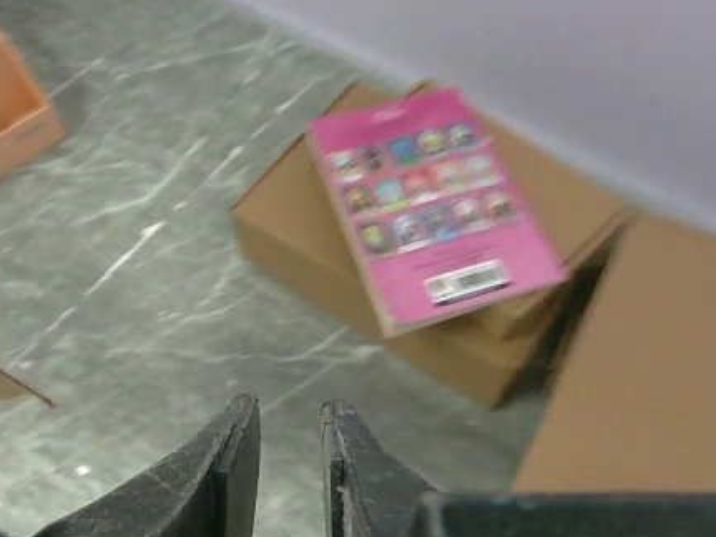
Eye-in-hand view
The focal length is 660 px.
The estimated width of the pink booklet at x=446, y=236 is 0.132 metres.
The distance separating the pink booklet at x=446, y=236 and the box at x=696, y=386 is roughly 0.185 metres.
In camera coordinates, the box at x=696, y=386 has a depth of 0.387 metres.
